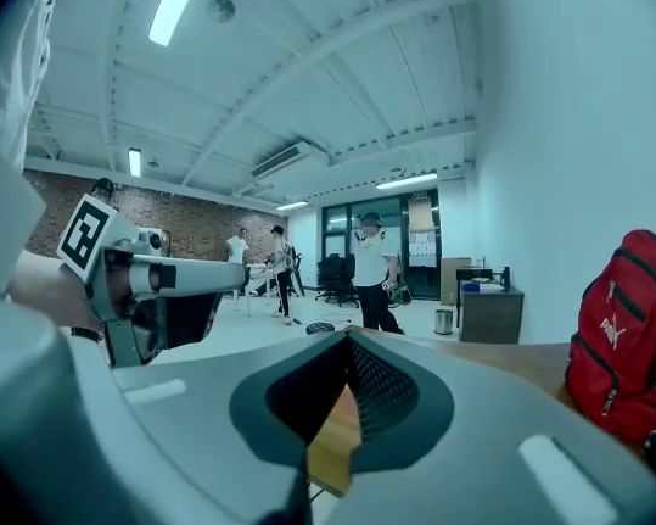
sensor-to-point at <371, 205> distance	4.41 m
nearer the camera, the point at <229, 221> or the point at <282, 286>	the point at <282, 286>
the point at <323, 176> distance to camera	3.76 m
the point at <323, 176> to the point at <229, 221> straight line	2.83 m
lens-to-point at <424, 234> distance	3.62 m
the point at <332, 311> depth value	3.33 m
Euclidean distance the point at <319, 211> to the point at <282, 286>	2.94 m
